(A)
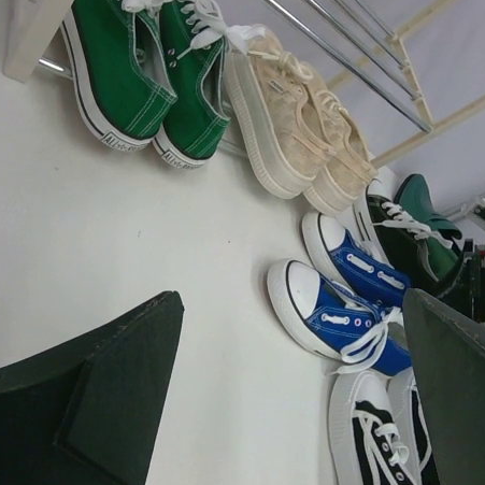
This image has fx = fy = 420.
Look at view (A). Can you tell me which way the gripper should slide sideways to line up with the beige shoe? right
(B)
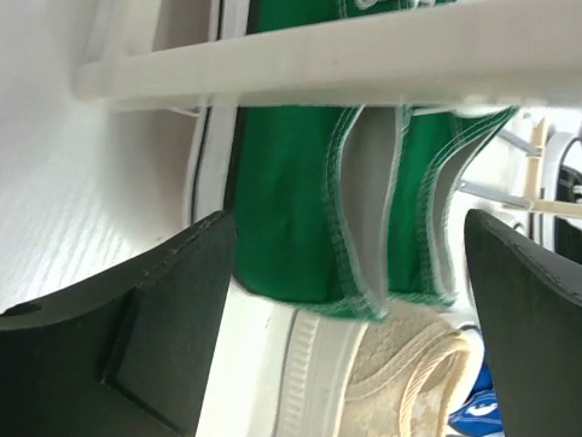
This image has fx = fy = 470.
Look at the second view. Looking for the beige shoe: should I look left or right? right
